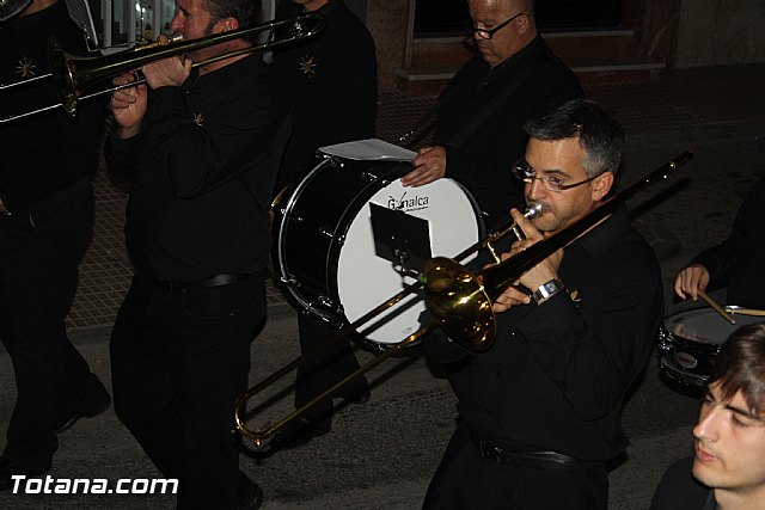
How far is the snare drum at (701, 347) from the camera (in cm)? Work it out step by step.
Edges: (663, 322), (764, 322)
True span ≈ 38.2 cm
Span in the image = 764 − 663 = 101 px
Focal length ≈ 1250 px
Distance from the camera = focal length × true span / span in the image = 1250 × 38.2 / 101 = 472.8 cm
